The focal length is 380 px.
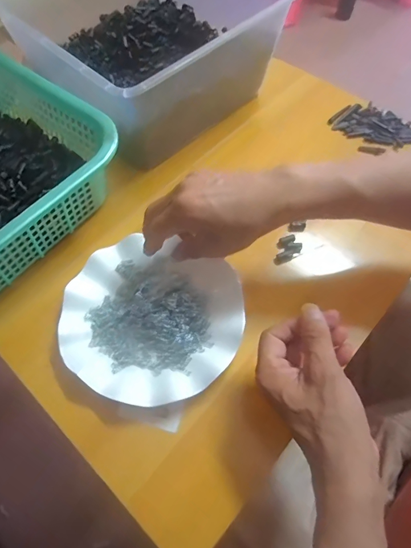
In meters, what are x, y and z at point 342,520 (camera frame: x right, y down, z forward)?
(0.088, 0.159, 0.257)

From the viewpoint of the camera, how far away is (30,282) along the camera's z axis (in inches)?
17.26

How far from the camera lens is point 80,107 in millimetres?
421

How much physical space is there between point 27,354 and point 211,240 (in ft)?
0.74

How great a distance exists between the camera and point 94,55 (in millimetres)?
560

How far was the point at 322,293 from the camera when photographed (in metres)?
0.52

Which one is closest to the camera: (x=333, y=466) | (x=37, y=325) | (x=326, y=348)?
(x=333, y=466)

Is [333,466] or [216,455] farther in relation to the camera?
[216,455]

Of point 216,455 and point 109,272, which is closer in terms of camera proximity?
point 216,455

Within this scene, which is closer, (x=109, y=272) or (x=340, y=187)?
(x=340, y=187)

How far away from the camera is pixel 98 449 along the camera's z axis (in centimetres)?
34.4

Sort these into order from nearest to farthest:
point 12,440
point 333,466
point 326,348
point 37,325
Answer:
1. point 333,466
2. point 326,348
3. point 37,325
4. point 12,440

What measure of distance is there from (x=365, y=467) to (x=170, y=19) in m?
0.64

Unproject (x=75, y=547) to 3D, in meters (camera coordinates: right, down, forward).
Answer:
(-0.254, 0.531, 0.748)

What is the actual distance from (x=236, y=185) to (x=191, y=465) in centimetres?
25.1

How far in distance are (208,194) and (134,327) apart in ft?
0.51

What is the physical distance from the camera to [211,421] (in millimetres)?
370

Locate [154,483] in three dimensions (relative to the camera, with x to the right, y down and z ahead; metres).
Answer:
(-0.044, 0.178, 0.329)

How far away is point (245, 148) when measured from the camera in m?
0.60

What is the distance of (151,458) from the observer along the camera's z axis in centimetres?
33.9

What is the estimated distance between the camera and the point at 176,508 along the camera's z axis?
0.32m

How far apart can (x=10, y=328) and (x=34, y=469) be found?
1.897 feet

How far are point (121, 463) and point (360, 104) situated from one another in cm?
56.6
